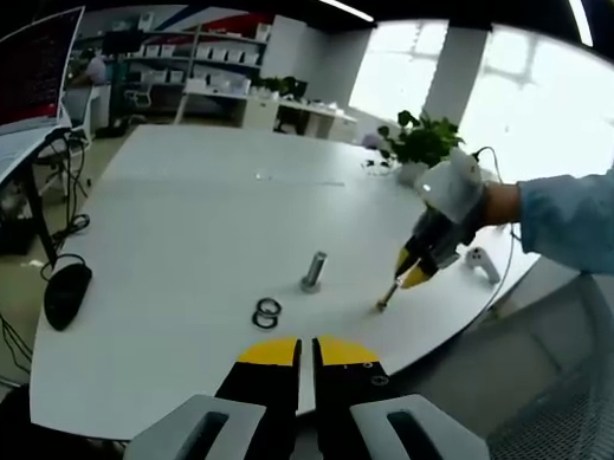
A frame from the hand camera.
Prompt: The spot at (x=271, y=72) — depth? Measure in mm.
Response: 4872 mm.

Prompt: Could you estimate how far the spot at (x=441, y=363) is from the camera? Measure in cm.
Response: 32.3 cm.

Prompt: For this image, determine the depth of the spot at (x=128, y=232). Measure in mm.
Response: 375 mm.

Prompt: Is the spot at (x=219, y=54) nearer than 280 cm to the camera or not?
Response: No.

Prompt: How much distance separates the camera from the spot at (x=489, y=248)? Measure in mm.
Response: 769 mm.

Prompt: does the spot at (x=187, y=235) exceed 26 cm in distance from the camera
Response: Yes.

